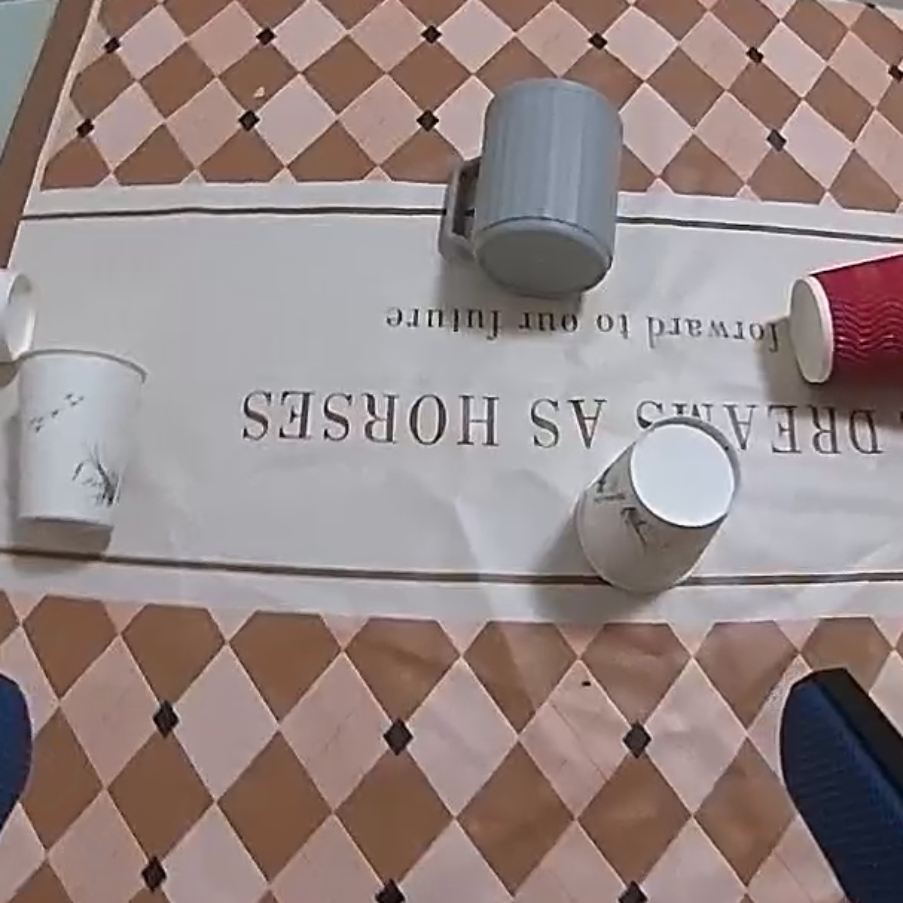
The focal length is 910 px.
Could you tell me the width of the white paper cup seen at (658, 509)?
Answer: 59 mm
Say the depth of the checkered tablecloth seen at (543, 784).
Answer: 422 mm
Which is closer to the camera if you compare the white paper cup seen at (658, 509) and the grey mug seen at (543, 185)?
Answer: The white paper cup
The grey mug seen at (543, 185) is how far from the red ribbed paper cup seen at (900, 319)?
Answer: 209 mm
